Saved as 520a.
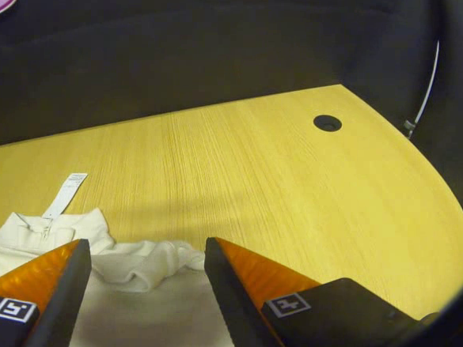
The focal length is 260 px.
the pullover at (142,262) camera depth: 10 inches.
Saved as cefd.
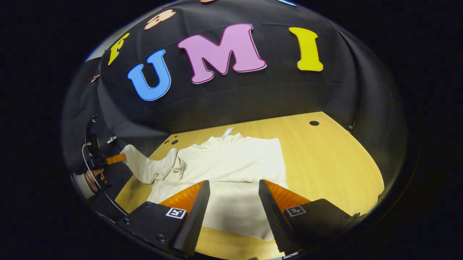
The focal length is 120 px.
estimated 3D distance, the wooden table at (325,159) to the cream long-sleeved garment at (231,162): 13 inches.
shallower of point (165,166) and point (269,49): Point (269,49).
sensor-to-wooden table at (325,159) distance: 11 inches.
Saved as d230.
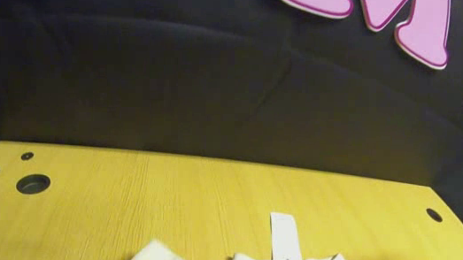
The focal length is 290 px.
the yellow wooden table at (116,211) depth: 13 inches.
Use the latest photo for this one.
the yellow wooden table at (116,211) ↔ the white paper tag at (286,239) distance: 9 inches.
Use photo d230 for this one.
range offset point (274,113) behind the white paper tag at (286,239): 3 inches.
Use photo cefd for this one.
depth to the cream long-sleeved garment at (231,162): 16 inches.
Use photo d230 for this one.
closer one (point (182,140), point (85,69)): Point (85,69).
